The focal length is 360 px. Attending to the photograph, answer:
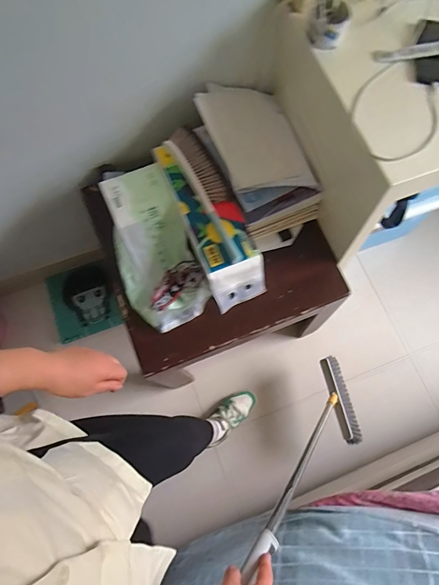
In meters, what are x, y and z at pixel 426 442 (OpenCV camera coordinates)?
(0.584, 0.424, 0.944)

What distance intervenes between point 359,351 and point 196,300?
2.305 feet

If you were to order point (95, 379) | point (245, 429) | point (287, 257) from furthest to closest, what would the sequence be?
point (245, 429) > point (287, 257) > point (95, 379)

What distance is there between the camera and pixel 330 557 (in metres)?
0.673

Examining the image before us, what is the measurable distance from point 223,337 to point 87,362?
39.9cm

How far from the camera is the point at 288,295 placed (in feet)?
2.953

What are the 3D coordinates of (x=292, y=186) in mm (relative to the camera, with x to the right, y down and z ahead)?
(179, -252, 854)

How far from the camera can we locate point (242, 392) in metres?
1.193

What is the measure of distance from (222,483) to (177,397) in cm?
30.4

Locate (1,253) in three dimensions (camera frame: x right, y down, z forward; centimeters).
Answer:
(-65.7, -11.4, 117.0)

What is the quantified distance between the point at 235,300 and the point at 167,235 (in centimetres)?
23.1

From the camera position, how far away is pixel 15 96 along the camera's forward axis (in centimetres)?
71.5

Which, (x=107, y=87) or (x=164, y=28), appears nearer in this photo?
(x=164, y=28)

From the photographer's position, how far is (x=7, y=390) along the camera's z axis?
0.451 m

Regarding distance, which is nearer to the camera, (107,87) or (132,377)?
(107,87)

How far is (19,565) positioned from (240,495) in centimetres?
98.0

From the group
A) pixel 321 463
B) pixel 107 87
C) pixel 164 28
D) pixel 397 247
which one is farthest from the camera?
pixel 397 247

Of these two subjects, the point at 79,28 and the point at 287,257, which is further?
the point at 287,257

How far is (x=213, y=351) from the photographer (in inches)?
35.04

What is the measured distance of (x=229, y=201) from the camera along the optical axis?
2.857 feet

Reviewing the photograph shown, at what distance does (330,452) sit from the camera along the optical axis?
1066mm

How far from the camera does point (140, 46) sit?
2.384 feet

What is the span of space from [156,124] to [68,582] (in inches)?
36.56
